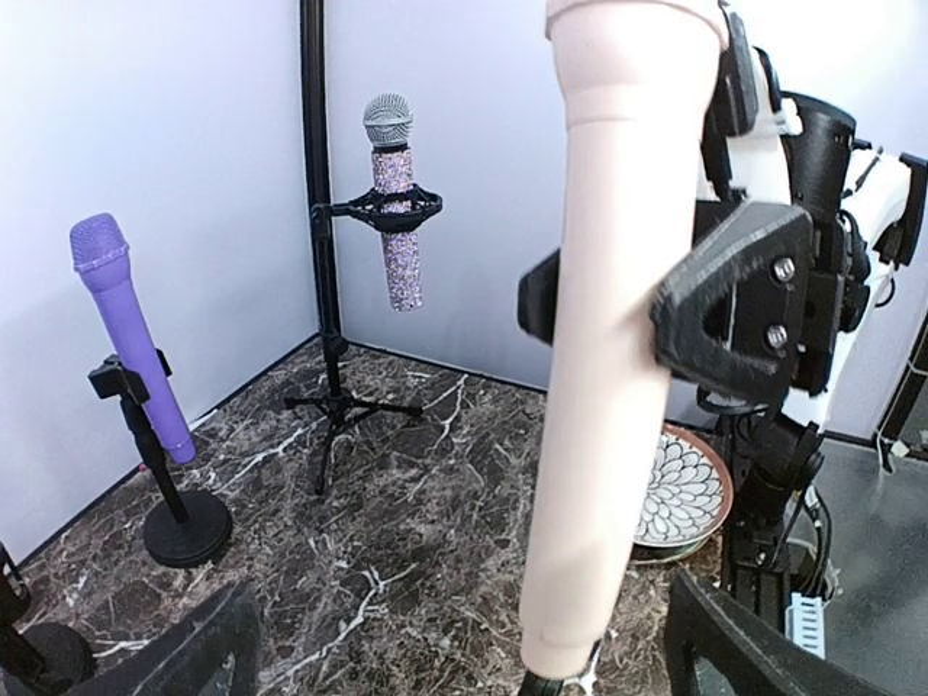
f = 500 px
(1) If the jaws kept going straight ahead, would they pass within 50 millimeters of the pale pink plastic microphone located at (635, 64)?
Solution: no
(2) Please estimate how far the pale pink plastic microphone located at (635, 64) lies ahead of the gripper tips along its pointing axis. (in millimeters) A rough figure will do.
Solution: 49 millimeters
